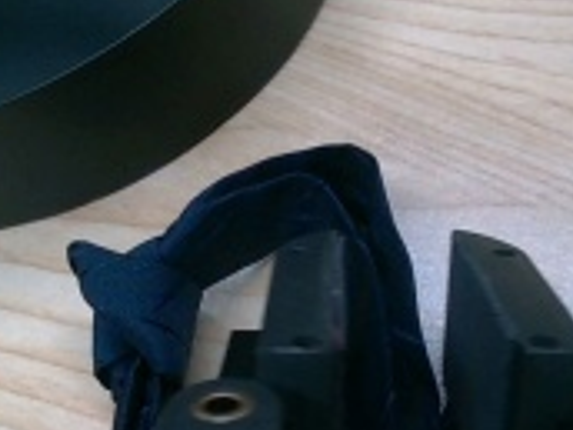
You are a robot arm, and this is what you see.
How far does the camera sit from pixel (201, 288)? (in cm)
around 11.0 centimeters
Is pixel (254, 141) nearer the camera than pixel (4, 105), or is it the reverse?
pixel (4, 105)
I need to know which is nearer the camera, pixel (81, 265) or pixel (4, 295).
pixel (81, 265)
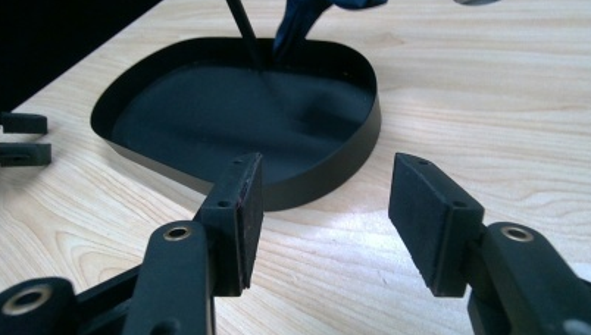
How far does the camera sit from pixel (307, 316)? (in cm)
around 16.1 centimeters
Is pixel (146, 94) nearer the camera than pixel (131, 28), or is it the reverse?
pixel (146, 94)
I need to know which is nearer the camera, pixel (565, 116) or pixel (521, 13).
pixel (565, 116)
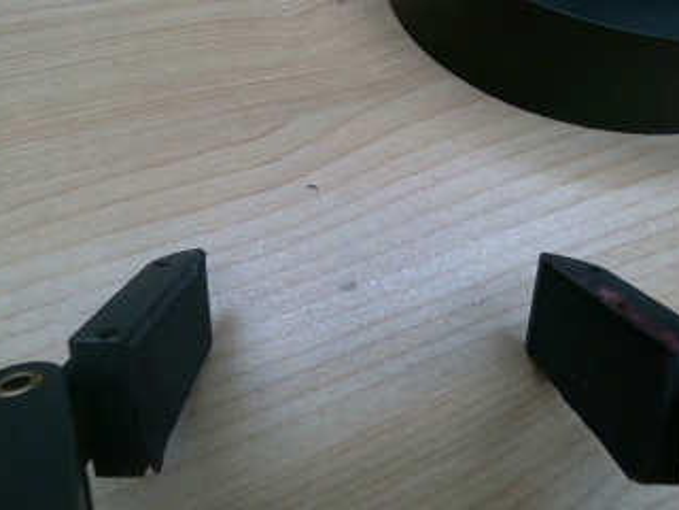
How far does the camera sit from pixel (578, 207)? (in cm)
around 13.0 centimeters
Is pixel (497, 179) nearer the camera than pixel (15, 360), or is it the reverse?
pixel (15, 360)
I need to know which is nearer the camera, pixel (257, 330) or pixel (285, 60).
pixel (257, 330)
